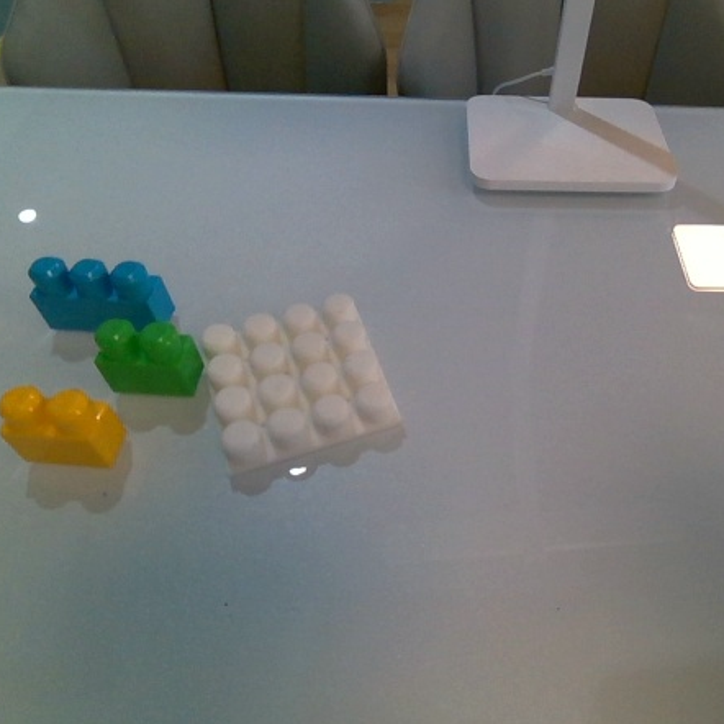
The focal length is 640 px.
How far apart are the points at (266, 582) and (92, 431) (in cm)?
15.6
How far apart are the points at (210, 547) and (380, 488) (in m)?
0.12
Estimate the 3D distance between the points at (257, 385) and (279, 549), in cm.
12.6
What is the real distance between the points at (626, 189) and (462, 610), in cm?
47.3
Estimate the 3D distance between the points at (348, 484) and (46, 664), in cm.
20.7
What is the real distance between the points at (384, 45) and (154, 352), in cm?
56.4
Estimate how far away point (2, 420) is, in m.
0.43
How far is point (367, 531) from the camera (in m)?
0.43
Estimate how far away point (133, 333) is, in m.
0.46
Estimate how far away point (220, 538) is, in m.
0.43
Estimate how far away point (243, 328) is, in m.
0.52
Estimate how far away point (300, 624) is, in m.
0.40
